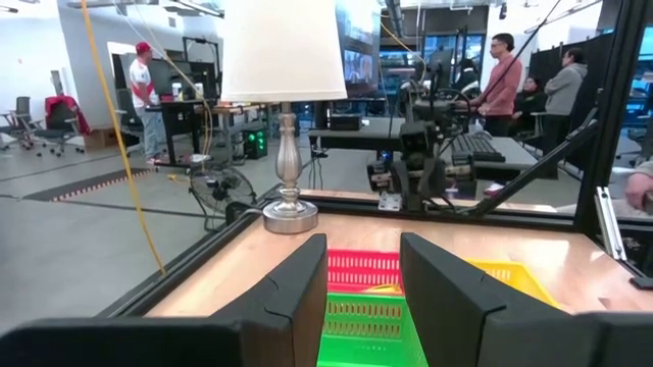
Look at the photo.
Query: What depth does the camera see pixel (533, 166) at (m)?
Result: It's roughly 0.671 m from the lens.
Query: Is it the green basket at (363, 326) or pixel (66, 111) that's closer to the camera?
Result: The green basket at (363, 326) is closest.
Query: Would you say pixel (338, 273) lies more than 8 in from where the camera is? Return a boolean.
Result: True
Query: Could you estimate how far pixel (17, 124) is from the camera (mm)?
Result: About 4190 mm.
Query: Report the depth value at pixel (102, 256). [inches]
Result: Depth: 88.3 in.
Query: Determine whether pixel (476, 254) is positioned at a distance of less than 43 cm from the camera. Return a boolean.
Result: False
